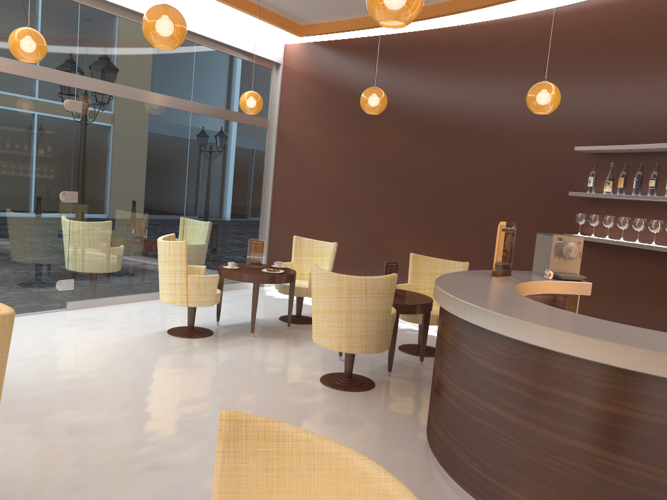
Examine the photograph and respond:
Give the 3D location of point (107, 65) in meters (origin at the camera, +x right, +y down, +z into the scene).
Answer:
(-2.59, -2.12, 6.62)

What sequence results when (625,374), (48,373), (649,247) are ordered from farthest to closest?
(649,247) > (48,373) > (625,374)

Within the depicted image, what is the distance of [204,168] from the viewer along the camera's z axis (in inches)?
315

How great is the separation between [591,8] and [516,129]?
4.59 ft

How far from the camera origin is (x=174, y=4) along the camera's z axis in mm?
7145

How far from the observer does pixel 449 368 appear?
11.0ft

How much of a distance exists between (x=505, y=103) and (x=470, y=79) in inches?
24.1

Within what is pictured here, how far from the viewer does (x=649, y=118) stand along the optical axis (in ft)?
17.4

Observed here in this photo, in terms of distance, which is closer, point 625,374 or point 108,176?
point 625,374

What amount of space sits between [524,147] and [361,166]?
2409 mm

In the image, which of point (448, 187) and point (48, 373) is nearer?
point (48, 373)

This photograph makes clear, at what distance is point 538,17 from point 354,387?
14.9 feet

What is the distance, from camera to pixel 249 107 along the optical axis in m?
7.15

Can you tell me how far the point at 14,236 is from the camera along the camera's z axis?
6014 mm

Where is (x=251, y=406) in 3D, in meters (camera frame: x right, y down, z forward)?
(-0.61, 1.15, 4.25)

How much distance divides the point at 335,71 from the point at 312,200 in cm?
190

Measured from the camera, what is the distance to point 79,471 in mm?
3122

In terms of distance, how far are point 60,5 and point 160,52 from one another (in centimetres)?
131

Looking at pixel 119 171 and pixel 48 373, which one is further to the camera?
pixel 119 171

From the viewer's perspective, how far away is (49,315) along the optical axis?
20.8 ft

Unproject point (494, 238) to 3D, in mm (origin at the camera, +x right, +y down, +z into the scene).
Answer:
(1890, -134, 6800)

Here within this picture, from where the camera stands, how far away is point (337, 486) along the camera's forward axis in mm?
1433

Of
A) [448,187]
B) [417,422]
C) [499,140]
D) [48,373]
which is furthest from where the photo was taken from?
[448,187]
